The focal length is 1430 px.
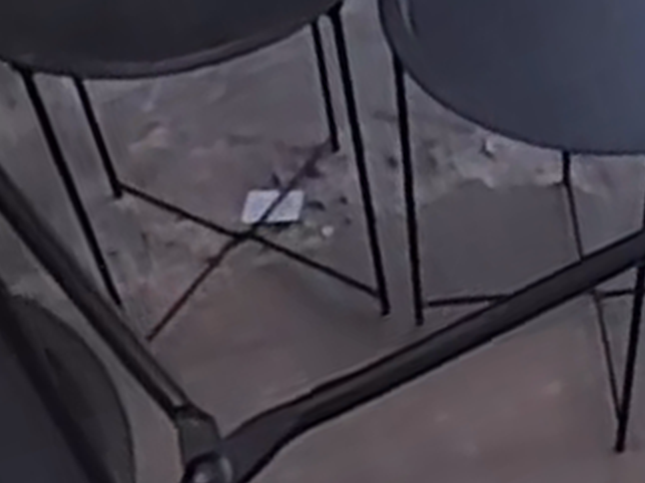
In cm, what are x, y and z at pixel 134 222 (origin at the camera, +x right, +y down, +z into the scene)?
(-25.3, -2.5, 204.1)

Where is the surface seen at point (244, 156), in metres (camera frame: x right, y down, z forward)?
(-0.107, -0.120, 2.101)

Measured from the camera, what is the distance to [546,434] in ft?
5.490

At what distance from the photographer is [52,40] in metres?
1.532

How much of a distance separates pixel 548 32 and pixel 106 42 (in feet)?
1.488

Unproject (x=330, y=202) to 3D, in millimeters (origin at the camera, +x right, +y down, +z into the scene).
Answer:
(13, -53, 2004)

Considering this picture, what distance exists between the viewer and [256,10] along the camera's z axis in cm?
155.0

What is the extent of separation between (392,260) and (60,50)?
50.2 cm

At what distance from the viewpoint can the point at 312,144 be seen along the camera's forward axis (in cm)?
208.8

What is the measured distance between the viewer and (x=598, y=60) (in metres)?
1.442

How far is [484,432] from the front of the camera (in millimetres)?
1651

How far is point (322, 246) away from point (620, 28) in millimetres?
631

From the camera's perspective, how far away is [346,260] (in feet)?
6.361

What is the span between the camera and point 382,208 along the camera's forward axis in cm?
185.5

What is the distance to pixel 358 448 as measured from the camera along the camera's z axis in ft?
5.200
